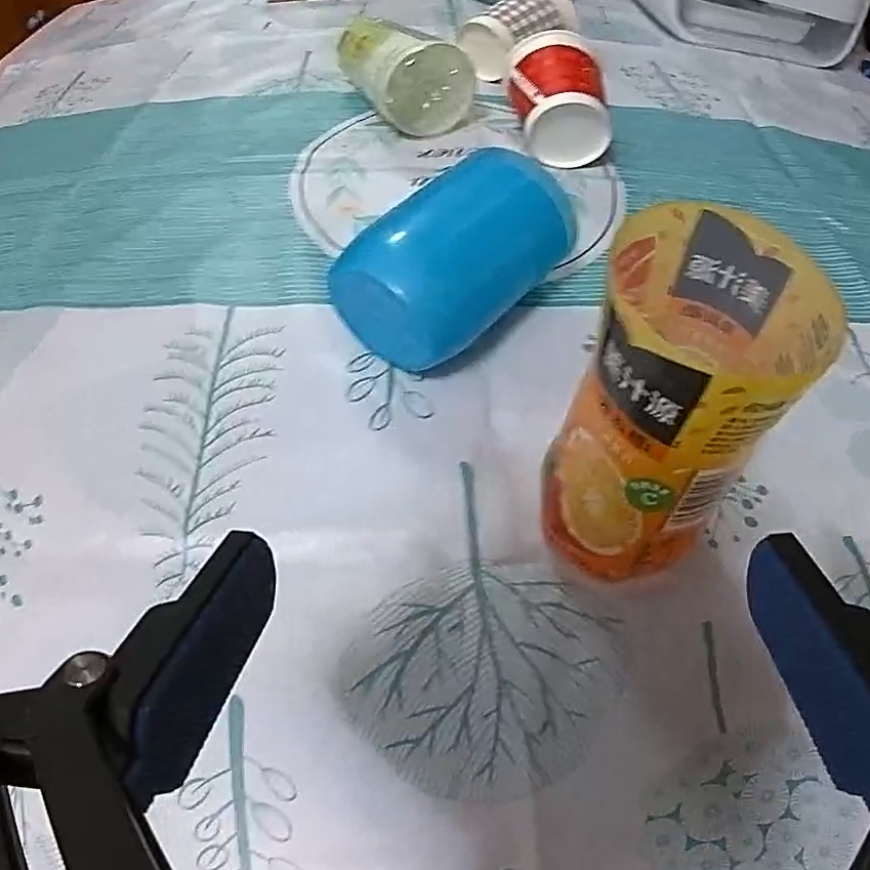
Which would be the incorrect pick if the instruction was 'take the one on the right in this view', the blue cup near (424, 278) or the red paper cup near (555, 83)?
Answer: the blue cup
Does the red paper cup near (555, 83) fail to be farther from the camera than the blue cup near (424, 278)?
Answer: no
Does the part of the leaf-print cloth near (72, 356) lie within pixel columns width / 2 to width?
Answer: no
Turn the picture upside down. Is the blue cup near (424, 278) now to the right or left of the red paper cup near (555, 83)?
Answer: right
